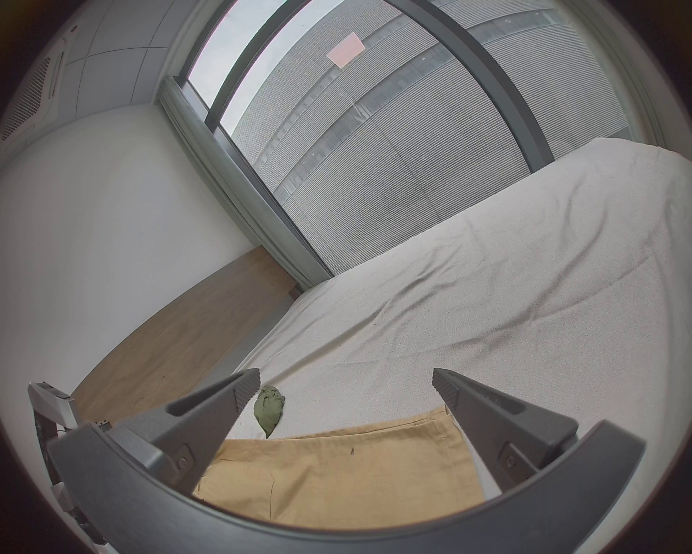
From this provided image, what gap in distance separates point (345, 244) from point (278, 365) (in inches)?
31.68

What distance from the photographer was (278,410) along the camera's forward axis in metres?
0.34

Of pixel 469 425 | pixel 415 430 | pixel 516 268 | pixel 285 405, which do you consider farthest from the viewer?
pixel 285 405

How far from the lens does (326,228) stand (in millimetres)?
1163

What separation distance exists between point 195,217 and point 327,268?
0.99m

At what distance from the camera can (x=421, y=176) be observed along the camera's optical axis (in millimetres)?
811

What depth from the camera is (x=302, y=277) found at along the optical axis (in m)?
1.27

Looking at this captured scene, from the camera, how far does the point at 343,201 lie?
1.03 metres

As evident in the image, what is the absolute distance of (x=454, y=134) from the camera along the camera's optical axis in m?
0.66

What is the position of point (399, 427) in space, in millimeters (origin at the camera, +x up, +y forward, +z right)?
(-183, 186, 67)

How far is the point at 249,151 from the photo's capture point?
1095 millimetres

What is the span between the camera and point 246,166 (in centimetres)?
112.4

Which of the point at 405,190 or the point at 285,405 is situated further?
the point at 405,190

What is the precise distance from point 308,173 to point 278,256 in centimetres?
57.8

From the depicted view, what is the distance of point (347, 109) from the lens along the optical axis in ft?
2.52

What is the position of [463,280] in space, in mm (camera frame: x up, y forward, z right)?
(-5, 346, 243)

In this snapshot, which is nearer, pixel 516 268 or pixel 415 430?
pixel 415 430

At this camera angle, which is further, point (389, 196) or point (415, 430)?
point (389, 196)

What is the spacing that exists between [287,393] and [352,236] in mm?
905

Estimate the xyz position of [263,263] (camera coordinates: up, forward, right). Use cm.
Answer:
(10.2, 122.9, -56.3)

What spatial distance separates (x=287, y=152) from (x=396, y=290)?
1084 mm

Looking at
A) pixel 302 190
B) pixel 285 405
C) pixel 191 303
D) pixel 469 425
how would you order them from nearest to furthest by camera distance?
pixel 469 425, pixel 285 405, pixel 191 303, pixel 302 190

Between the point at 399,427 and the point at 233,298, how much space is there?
1080 mm
